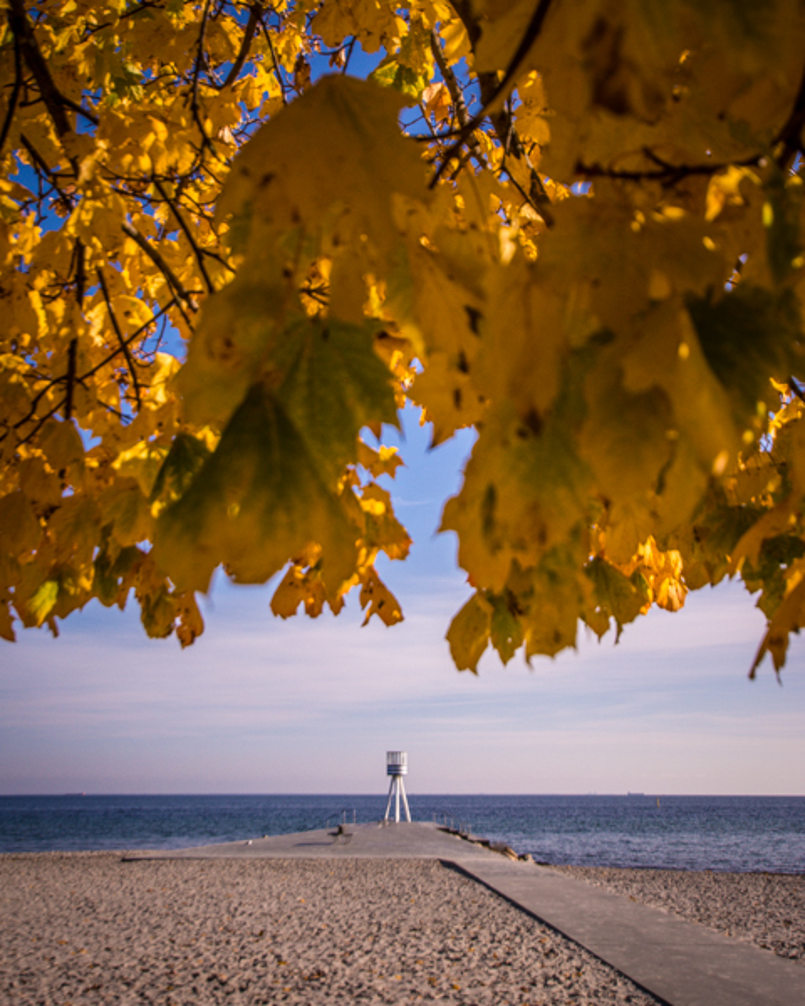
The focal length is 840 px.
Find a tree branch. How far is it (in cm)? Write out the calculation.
Pixel: (119, 337)
Endpoints: (98, 269), (141, 406)
Apparent size = sqrt((141 - 98)**2 + (406 - 269)**2) = 144 px
Actual size ~ 22.5 cm
Distance = focal length * actual size / apparent size = 840 * 22.5 / 144 = 131.2 cm
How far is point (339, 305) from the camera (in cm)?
64.2
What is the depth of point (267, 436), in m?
0.58
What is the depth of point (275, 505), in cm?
57.2
